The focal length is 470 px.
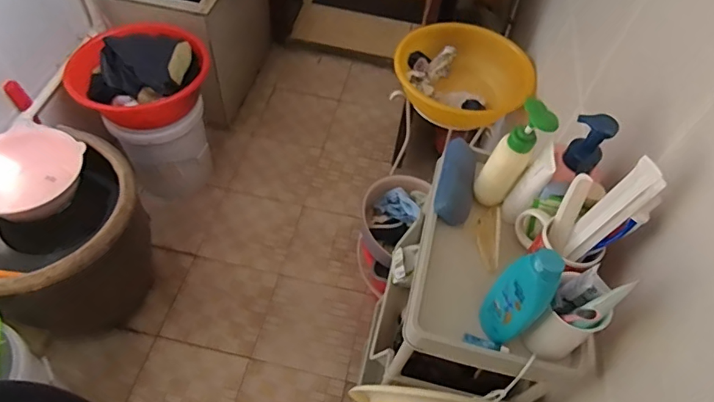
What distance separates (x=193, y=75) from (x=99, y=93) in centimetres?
28.6

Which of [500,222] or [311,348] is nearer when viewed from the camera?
[500,222]

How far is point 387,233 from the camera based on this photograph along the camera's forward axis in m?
1.278

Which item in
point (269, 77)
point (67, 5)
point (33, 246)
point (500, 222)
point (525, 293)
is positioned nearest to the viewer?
point (525, 293)

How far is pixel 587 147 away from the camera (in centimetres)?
63.4

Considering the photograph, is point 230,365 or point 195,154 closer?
point 230,365

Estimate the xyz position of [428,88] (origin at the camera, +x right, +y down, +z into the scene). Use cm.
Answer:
(19.0, -30.1, 128.3)

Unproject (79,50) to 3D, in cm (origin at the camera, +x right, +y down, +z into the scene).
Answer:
(-88.8, -47.8, 152.8)

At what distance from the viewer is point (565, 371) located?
0.581 m

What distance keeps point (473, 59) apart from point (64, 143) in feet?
3.810

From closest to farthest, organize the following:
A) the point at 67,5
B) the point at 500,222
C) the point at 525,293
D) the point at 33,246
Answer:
the point at 525,293
the point at 500,222
the point at 33,246
the point at 67,5

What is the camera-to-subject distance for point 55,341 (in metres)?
1.360

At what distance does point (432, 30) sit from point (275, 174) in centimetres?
86.1

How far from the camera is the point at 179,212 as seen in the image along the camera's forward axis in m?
1.744

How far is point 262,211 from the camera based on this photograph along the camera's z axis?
1.782 meters

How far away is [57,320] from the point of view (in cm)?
136.1

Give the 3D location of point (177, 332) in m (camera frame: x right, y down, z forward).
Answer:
(-0.572, 0.418, 1.477)

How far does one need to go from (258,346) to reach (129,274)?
45.8 centimetres

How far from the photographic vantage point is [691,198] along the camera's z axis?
1.625 feet

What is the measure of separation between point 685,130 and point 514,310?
0.285 metres

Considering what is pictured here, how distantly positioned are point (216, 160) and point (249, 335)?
2.464 feet

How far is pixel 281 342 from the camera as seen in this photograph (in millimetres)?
1481
